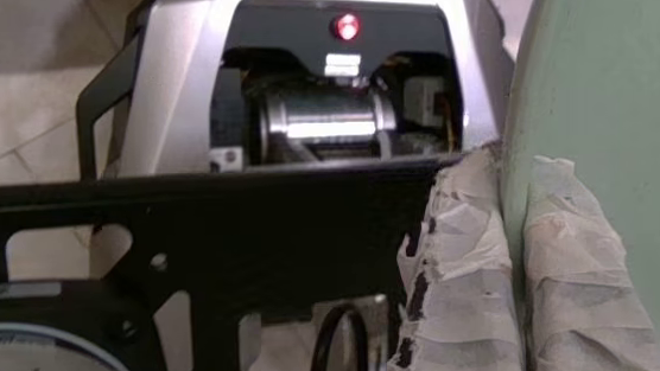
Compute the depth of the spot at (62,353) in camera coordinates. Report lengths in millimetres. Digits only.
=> 245
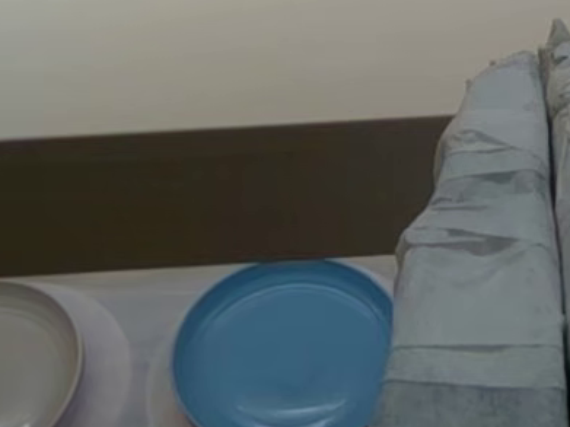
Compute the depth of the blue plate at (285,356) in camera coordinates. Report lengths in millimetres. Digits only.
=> 815
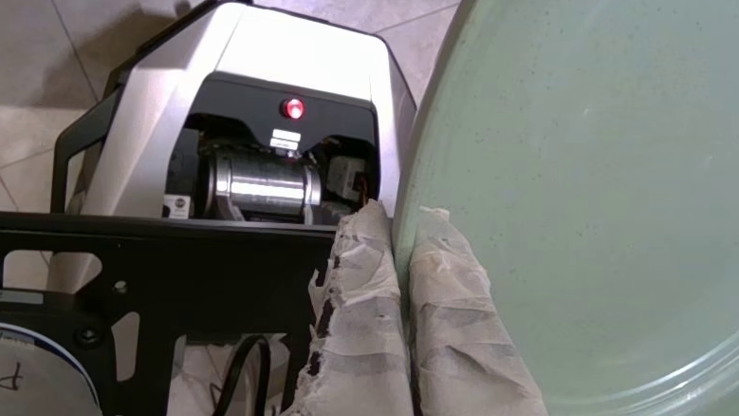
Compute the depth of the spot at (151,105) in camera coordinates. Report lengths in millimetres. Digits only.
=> 788
